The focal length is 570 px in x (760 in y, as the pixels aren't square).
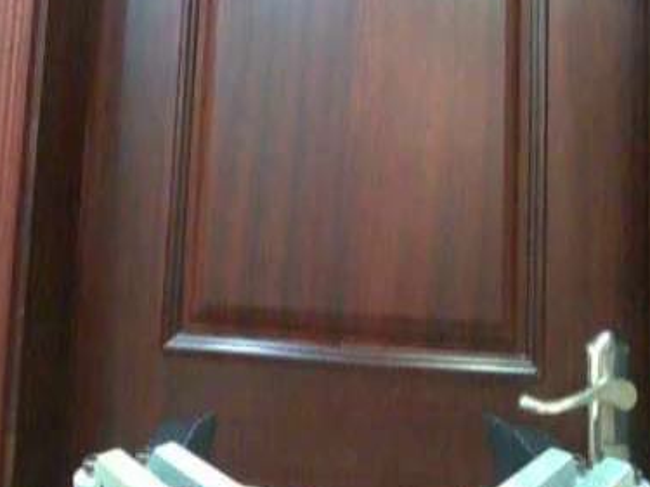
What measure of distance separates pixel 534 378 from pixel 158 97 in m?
0.514

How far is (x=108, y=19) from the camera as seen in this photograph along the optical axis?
2.360 feet

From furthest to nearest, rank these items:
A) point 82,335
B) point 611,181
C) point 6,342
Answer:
1. point 82,335
2. point 611,181
3. point 6,342

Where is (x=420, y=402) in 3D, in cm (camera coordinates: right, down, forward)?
(10.9, 13.6, 64.1)

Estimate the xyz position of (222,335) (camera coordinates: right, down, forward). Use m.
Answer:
(-0.122, 0.082, 0.672)

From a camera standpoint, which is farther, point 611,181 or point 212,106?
point 212,106

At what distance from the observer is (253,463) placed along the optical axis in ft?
2.151

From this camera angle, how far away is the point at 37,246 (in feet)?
2.020

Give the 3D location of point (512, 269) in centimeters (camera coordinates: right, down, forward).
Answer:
(21.4, 2.2, 64.2)

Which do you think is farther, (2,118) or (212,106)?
(212,106)

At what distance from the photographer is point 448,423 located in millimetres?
636

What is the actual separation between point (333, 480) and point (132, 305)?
28.8 cm

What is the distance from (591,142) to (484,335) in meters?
0.206

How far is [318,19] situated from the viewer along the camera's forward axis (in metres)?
0.693

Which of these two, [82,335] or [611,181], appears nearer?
[611,181]

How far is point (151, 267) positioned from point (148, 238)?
28mm

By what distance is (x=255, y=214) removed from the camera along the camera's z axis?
68.0 centimetres

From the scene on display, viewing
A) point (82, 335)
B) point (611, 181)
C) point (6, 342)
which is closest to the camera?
point (6, 342)

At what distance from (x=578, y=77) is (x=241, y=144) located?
1.314 feet

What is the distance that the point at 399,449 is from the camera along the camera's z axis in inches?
25.17

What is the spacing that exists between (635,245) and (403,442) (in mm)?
308

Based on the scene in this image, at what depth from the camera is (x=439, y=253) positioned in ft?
2.143

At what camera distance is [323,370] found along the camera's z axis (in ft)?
2.152
